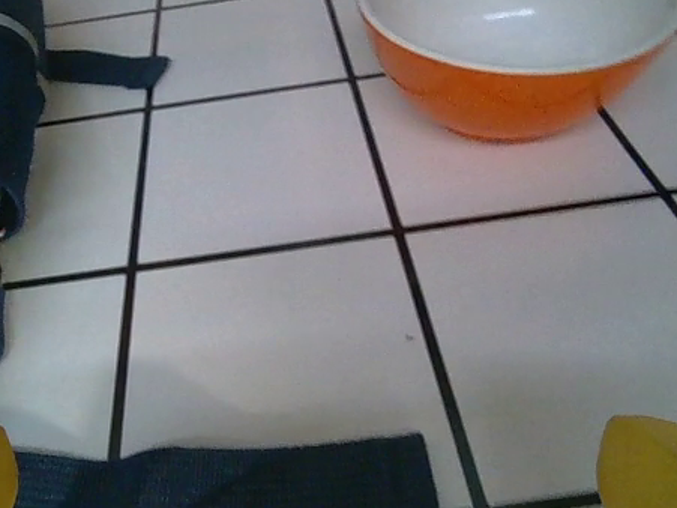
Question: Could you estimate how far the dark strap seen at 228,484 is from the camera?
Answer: About 164 mm

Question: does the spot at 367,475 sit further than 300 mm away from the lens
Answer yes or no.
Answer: No

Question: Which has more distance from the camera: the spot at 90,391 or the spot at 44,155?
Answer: The spot at 44,155

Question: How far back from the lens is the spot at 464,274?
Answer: About 209 mm

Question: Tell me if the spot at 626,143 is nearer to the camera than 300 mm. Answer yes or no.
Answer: Yes

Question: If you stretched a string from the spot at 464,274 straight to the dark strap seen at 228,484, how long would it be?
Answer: About 104 mm

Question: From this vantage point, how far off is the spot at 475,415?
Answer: About 176 mm

